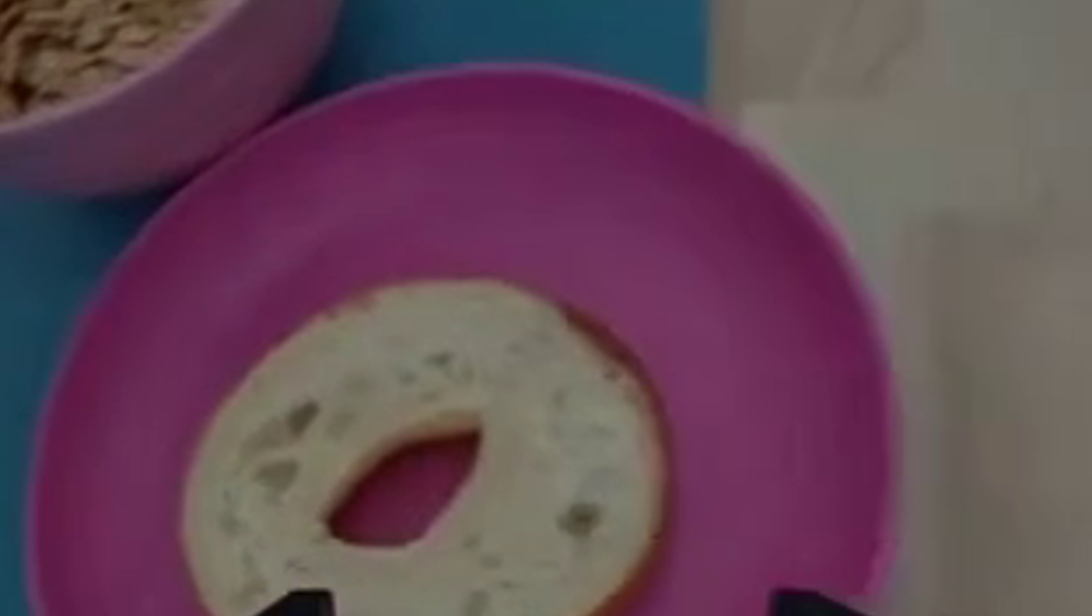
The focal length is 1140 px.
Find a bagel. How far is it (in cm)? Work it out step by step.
Location: (428, 484)
Edge pixels: (187, 488), (663, 488)
Span in pixels = 663 - 187 = 476 px
Physical span ≈ 10.9 cm
Depth = focal length * physical span / span in pixels = 1140 * 10.9 / 476 = 26.1 cm
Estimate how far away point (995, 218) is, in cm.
27.2
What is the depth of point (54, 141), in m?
0.26
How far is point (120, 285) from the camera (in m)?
0.28
